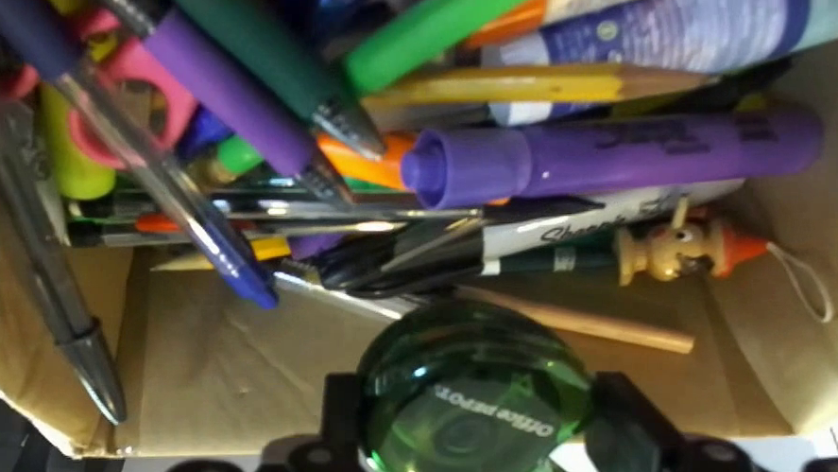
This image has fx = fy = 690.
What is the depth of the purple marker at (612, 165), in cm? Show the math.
Actual size ≈ 1.6 cm
Opposite edges: (610, 121), (614, 190)
Size in pixels = √((614 − 610)² + (190 − 121)²) = 69 px
Depth = focal length × actual size / size in pixels = 690 × 1.6 / 69 = 16.0 cm
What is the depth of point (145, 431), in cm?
21.6
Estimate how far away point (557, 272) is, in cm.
22.5
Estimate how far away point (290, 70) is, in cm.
12.9
